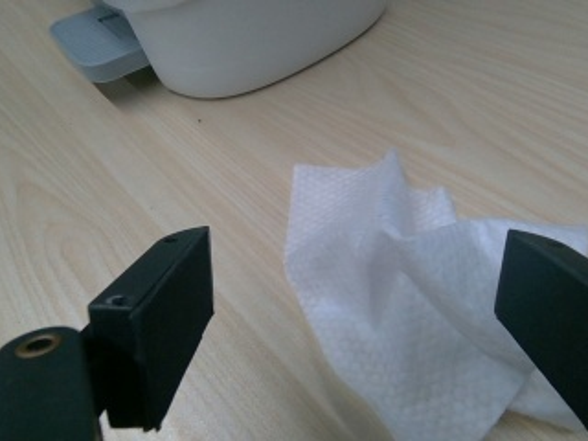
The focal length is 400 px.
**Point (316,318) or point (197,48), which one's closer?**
I'd say point (316,318).

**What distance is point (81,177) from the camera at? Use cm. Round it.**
It's 21 cm away.

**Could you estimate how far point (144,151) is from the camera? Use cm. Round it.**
About 22 cm.

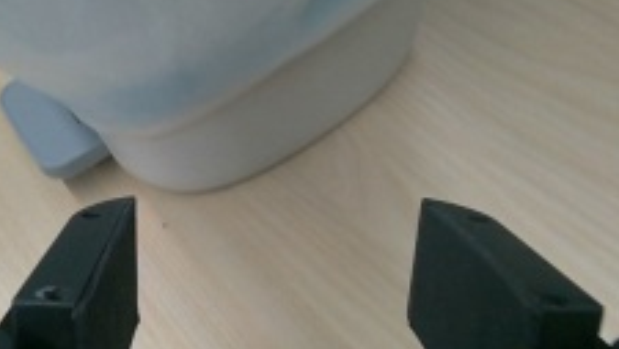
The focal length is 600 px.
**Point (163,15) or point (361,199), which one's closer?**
I'd say point (163,15).

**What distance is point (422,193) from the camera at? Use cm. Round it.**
It's 28 cm away.

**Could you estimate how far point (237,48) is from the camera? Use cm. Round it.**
About 19 cm.

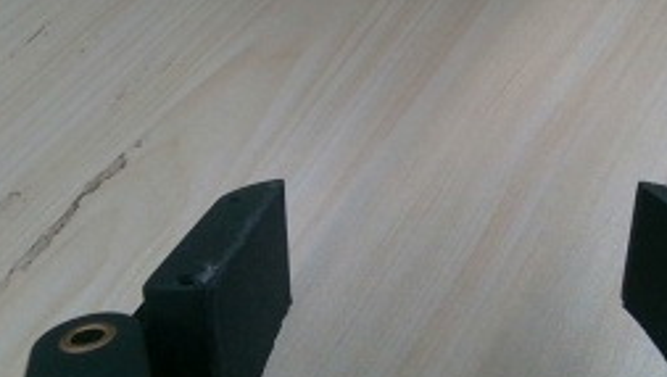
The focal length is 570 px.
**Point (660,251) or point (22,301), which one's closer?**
I'd say point (660,251).

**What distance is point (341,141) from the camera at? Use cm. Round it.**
It's 19 cm away.

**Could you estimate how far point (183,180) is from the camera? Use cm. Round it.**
About 20 cm.

